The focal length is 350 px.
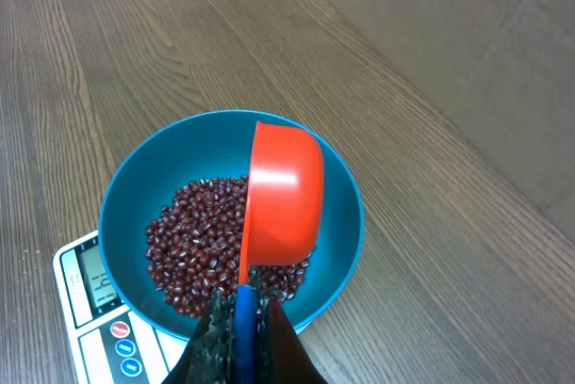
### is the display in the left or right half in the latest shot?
left

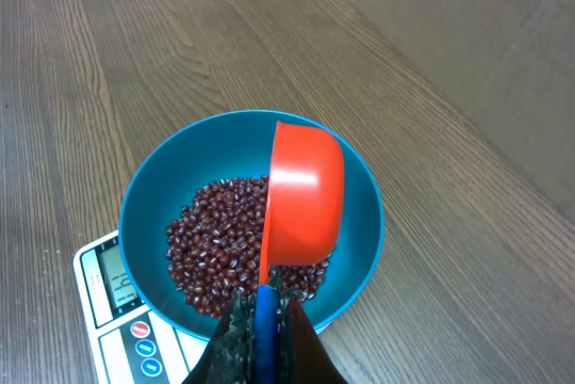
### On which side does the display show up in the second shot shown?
left

